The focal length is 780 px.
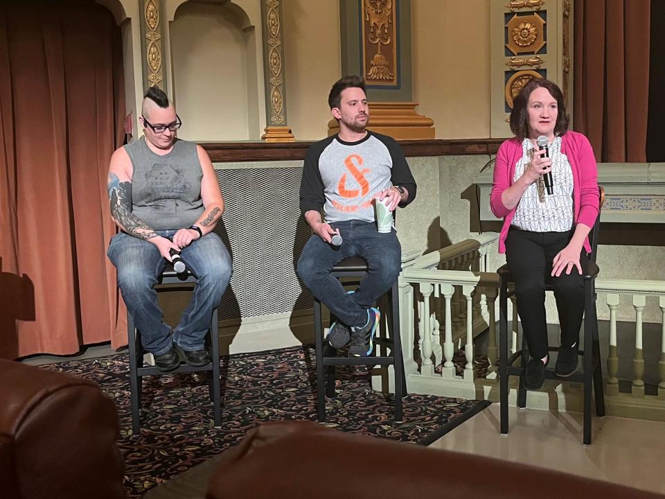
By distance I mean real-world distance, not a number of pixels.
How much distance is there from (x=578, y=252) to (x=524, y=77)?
245cm

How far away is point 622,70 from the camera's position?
4898 mm

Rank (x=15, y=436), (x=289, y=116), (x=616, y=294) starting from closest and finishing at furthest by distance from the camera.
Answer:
(x=15, y=436) → (x=616, y=294) → (x=289, y=116)

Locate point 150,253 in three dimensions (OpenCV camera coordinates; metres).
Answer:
(-0.68, 0.01, 2.94)

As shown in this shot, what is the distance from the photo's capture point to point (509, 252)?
285cm

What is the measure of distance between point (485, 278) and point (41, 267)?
2355 millimetres

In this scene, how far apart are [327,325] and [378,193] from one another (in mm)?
1557

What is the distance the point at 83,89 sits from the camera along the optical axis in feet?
13.6

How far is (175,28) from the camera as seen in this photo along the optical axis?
4367 millimetres

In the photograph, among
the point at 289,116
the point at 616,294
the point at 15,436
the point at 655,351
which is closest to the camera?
the point at 15,436

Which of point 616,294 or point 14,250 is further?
point 14,250

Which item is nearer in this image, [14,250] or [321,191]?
[321,191]

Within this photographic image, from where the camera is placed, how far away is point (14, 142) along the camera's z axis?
4023 mm

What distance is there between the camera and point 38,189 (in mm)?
4102

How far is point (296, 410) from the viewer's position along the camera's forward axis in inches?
125

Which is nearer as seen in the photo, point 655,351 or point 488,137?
point 655,351

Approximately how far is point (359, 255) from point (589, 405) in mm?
1007

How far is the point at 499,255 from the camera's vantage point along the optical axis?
4879 mm

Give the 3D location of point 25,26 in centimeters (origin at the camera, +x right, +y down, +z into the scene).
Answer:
(-154, -112, 395)

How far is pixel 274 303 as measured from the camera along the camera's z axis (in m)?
4.34

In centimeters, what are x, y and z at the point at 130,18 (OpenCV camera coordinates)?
(-102, -117, 398)

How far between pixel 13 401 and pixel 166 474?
54.0 inches

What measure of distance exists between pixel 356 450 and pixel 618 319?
14.6ft
